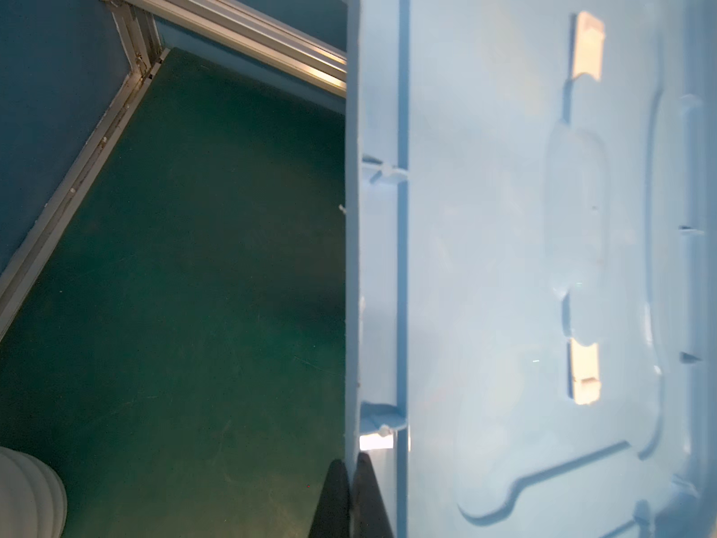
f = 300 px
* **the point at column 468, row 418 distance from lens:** 11.8 centimetres
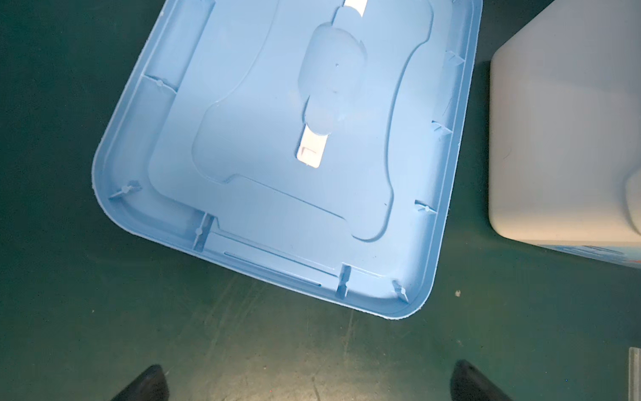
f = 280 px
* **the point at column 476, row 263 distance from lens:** 26.4 centimetres
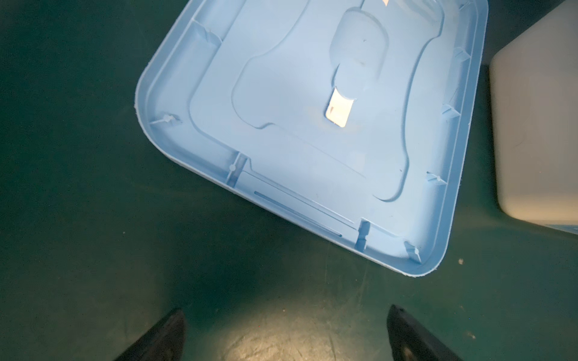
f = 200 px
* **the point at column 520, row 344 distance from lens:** 19.3 centimetres
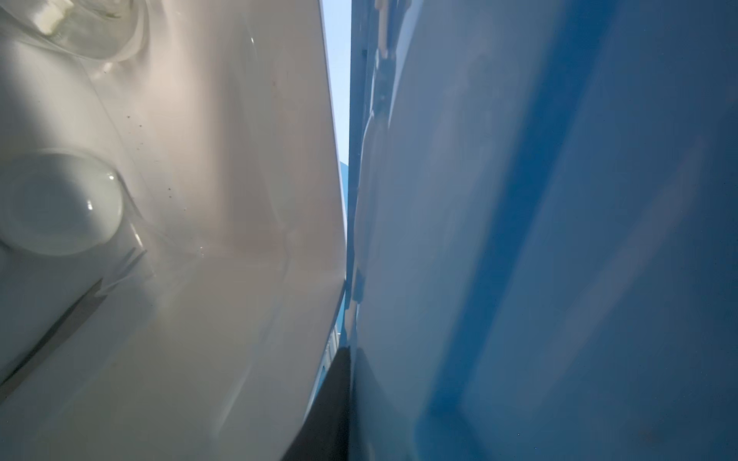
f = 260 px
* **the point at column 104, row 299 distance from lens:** 20.6 centimetres
